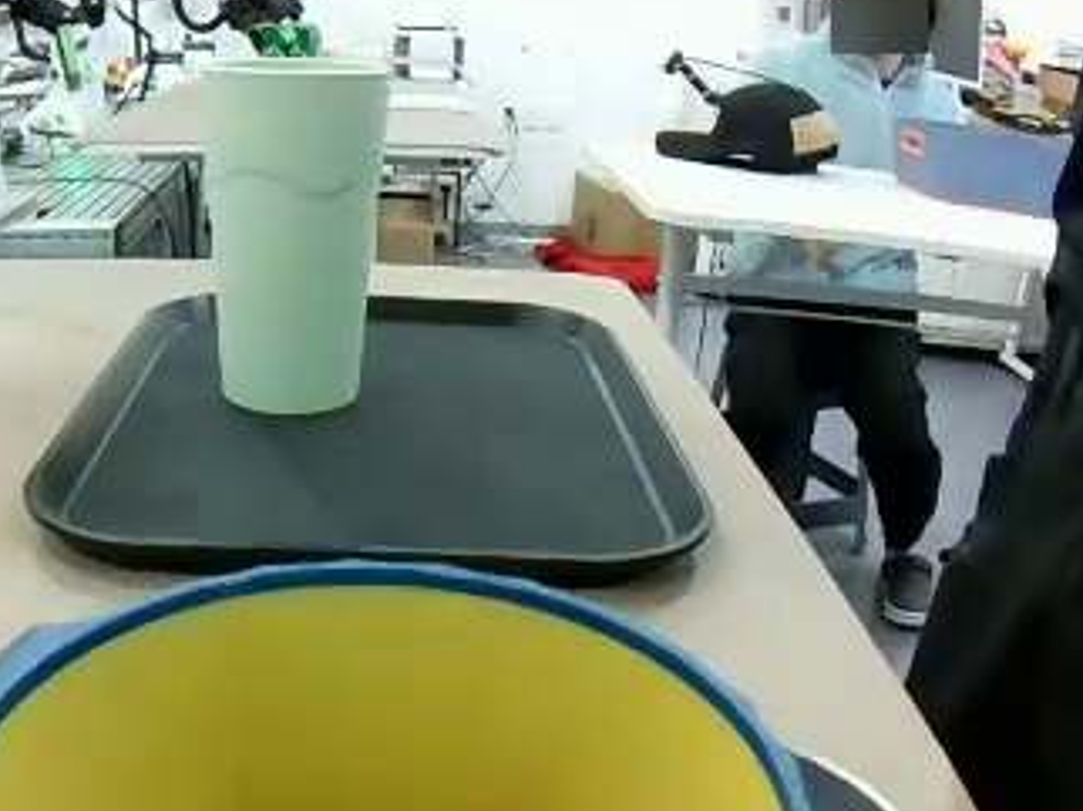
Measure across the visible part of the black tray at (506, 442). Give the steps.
Actual span ≈ 26.9 cm
Edge pixels: (67, 427), (679, 447)
Apparent span = √((679 − 67)² + (447 − 427)²) = 612 px
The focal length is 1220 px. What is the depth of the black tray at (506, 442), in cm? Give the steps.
Distance = focal length × actual span ÷ apparent span = 1220 × 26.9 ÷ 612 = 53.6 cm
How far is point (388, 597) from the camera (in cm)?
12.9
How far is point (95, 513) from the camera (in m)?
0.469
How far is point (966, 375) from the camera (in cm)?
355.5
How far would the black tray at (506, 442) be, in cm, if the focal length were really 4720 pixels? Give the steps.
Distance = focal length × actual span ÷ apparent span = 4720 × 26.9 ÷ 612 = 207.5 cm
